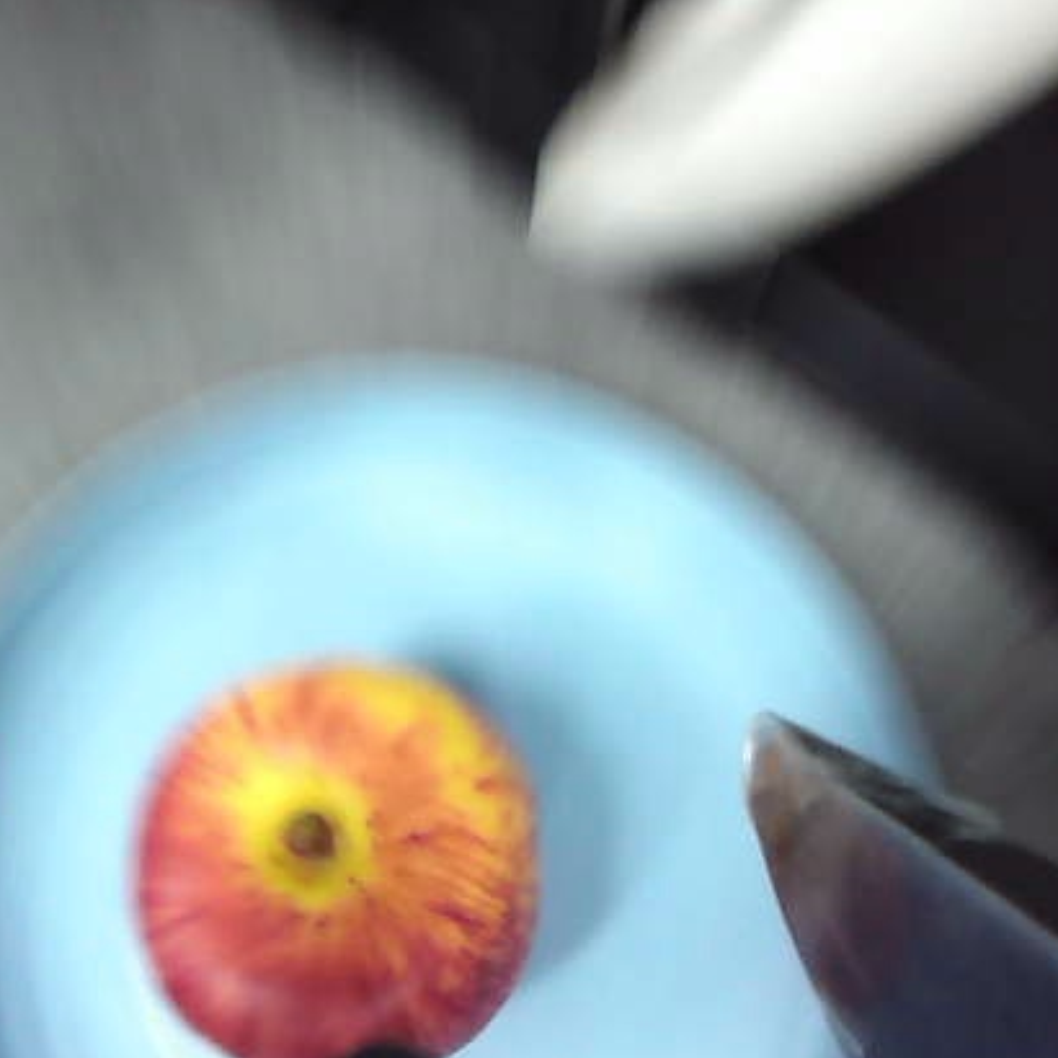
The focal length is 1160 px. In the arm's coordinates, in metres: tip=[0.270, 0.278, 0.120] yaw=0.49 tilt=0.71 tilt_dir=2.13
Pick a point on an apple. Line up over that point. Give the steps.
Apple: pixel (334, 865)
Spot straight below the gripper: (379, 790)
Gap right in the image ≈ -0.007 m
Gap up in the image ≈ -0.011 m
Image right, in the arm's axes = (cos(yaw), sin(yaw)) = (cos(0.49), sin(0.49)) = (0.882, 0.471)
Image up, in the arm's axes = (-sin(yaw), cos(yaw)) = (-0.471, 0.882)
Move = gap right × image right + gap up × image up = -0.007 × (0.882, 0.471) + (-0.011) × (-0.471, 0.882) = (-0.001, -0.013) m
New position = tip + move = (0.270, 0.278) + (-0.001, -0.013) = (0.269, 0.265) m
Length of the move = √((-0.001)² + (-0.013)²) = 0.013 m
Already lined up (within 0.02 m)? 0.013 < 0.02, so yes
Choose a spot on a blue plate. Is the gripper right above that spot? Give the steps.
Blue plate: pixel (605, 633)
Spot straight below the gripper: (379, 790)
Gap right in the image ≈ 0.045 m
Gap up in the image ≈ 0.040 m
Image right, in the arm's axes = (cos(yaw), sin(yaw)) = (cos(0.49), sin(0.49)) = (0.882, 0.471)
Image up, in the arm's axes = (-sin(yaw), cos(yaw)) = (-0.471, 0.882)
Move = gap right × image right + gap up × image up = 0.045 × (0.882, 0.471) + 0.040 × (-0.471, 0.882) = (0.021, 0.056) m
New position = tip + move = (0.270, 0.278) + (0.021, 0.056) = (0.291, 0.334) m
Length of the move = √(0.021² + 0.056²) = 0.060 m
Lined up (within 0.02 m)? 0.060 ≥ 0.02, so no
